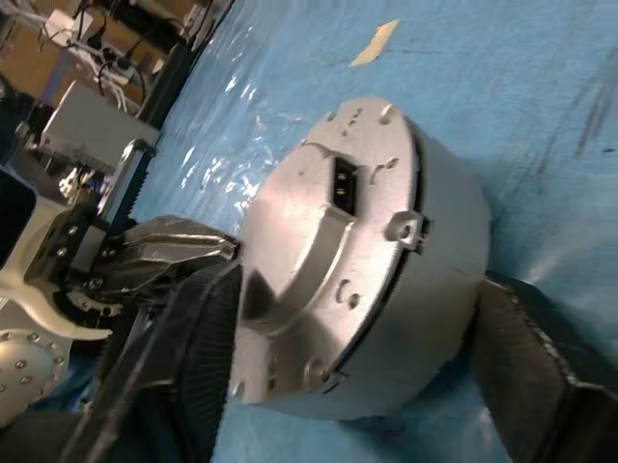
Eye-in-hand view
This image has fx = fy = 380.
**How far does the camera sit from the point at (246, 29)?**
21.5 inches.

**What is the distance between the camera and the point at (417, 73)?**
6.5 inches.

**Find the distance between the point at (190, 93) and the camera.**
28.5 inches.

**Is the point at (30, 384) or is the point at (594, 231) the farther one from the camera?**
The point at (30, 384).

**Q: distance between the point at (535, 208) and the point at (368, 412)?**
2.6 inches.

